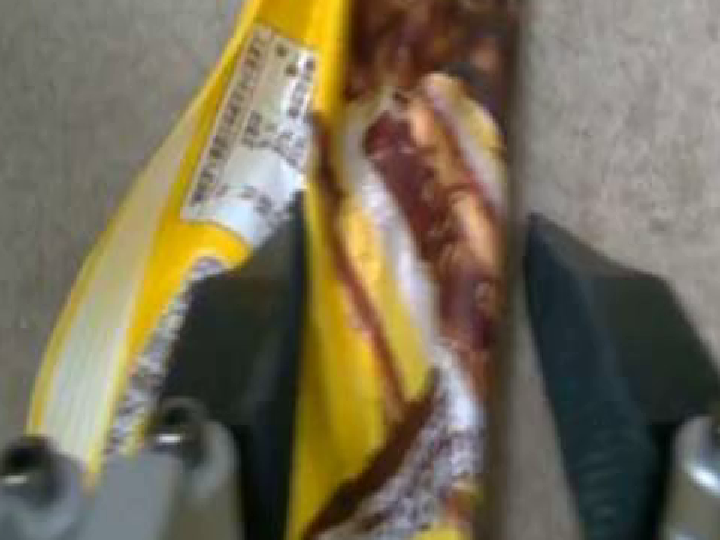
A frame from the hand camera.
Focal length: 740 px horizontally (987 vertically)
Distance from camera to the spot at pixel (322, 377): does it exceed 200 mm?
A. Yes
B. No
B. No
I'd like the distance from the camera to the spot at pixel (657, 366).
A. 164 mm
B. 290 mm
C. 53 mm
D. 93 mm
D. 93 mm
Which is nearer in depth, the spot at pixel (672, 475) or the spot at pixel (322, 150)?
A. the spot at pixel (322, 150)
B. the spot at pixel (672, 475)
B. the spot at pixel (672, 475)
